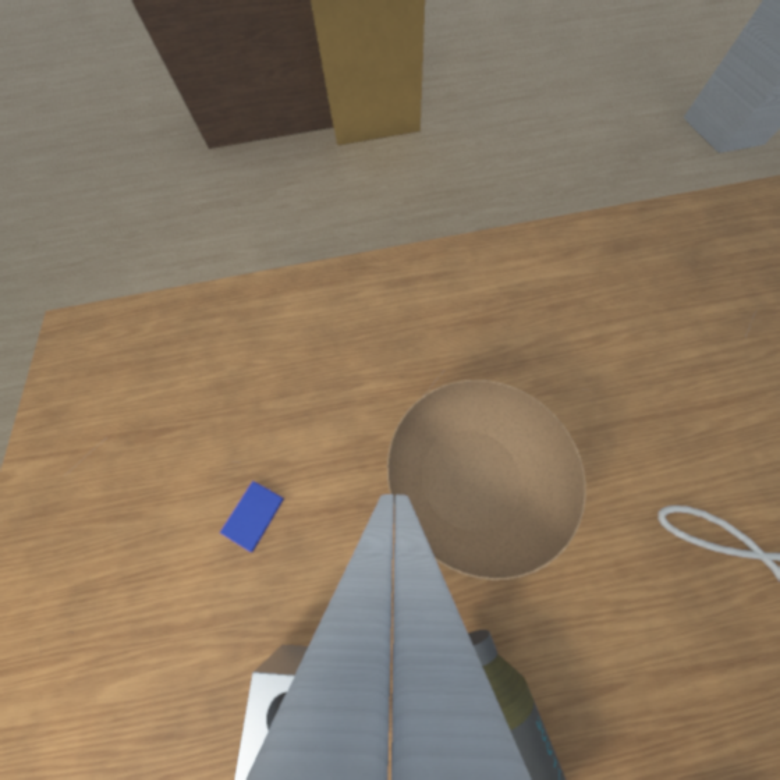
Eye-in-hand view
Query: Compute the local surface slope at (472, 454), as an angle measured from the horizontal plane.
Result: 0 deg
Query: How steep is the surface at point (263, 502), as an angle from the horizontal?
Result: 0 deg
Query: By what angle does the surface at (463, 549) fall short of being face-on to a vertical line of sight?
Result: 48 deg
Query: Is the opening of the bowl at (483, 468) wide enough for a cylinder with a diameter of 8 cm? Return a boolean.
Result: true
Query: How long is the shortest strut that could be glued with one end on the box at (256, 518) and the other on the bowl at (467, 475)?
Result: 12 cm
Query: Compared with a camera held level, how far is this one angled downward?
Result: 67 deg
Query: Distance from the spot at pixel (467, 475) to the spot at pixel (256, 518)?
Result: 21 cm
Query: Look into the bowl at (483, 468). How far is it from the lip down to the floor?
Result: 6 cm
